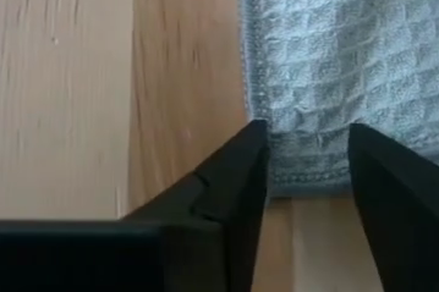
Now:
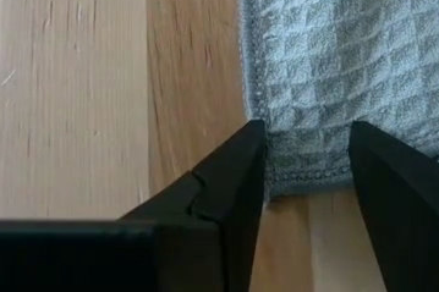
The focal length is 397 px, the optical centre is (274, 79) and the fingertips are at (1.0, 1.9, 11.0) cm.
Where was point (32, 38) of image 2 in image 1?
[4, 27]
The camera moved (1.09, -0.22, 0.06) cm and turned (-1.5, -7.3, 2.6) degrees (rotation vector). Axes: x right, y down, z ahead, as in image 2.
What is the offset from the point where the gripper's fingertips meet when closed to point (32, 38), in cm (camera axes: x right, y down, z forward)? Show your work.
Same point in image 1: (4, 27)
Lens distortion: small
Without the rotation = (4, 27) rotated by (1.5, 7.3, -2.6) degrees = (70, 31)
Parallax in x = 70 − 32 = 38 px
Pixels from centre = 70 − 274 = -204 px
Depth = (focal length × move right − pixels from centre × move ahead) / parallax = (397 × 1.09 − (-204) × 0.06) / 38 = (432.73 − (-12.24)) / 38 = 444.97 / 38 = 11.7 cm
Right of the camera = (x − centre x) × depth / focal length = (32 − 274) × 11.7 / 397 = -7.1 cm
Down from the camera = (y − centre y) × depth / focal length = (38 − 79) × 11.7 / 397 = -1.2 cm
Offset = (right, down, depth) − fingertips = (-7.1, -1.2, 11.7) − (1.0, 1.9, 11.0) = (-8.1, -3.1, 0.7) cm
Between the fingers? no
